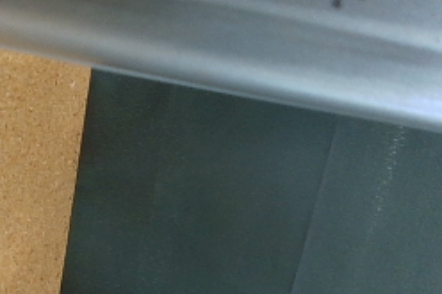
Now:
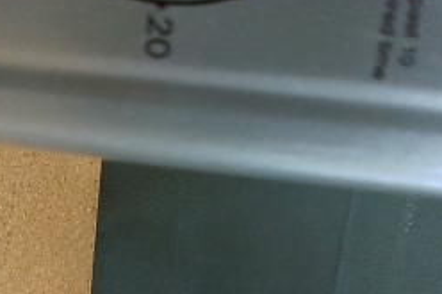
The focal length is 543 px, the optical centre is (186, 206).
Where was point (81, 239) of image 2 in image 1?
[60, 190]
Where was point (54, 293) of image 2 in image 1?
[32, 238]
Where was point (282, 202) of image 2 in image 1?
[259, 168]
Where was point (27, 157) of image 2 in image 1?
[13, 100]
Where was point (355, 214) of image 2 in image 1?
[327, 184]
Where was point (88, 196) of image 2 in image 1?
[69, 148]
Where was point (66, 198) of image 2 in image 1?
[48, 147]
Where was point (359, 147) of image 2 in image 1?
[318, 64]
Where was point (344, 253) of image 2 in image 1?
[314, 221]
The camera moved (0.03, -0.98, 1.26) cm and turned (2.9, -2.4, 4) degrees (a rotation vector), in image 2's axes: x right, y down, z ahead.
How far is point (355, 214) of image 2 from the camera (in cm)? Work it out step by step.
Match in image 1: (327, 184)
Lens distortion: small
With the camera's turn undone = (327, 184) rotated by (-2.9, 2.4, -4) degrees = (350, 201)
Parallax in y = 201 − 214 = -13 px
Pixels from centre = 201 − 206 = -5 px
Depth = (focal length × move down − pixels from centre × move ahead) / parallax = (543 × (-0.98) − (-5) × 1.26) / (-13) = (-532.14 − (-6.3)) / (-13) = -525.84 / (-13) = 40.4 cm
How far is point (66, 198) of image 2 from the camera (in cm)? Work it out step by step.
Match in image 1: (48, 147)
Lens distortion: small
With the camera's turn undone = (48, 147) rotated by (-2.9, 2.4, -4) degrees = (70, 184)
Parallax in y = 184 − 198 = -14 px
Pixels from centre = 184 − 206 = -22 px
Depth = (focal length × move down − pixels from centre × move ahead) / parallax = (543 × (-0.98) − (-22) × 1.26) / (-14) = (-532.14 − (-27.72)) / (-14) = -504.42 / (-14) = 36.0 cm
